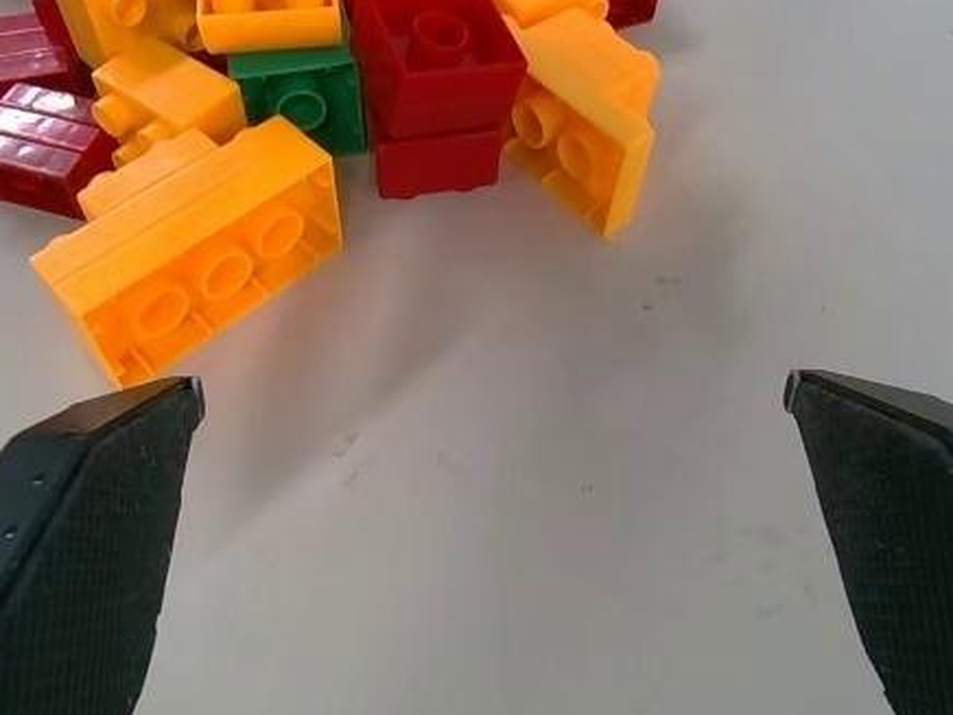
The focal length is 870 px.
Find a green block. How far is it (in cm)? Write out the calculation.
Pixel: (307, 95)
Edge pixels: (249, 121), (359, 85)
Span in the image = √((359 − 249)² + (121 − 85)²) = 116 px
Actual span ≈ 2.7 cm
Distance = focal length × actual span / span in the image = 870 × 2.7 / 116 = 20.2 cm
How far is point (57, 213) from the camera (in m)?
0.202
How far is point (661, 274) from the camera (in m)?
0.204
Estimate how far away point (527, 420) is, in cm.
18.0
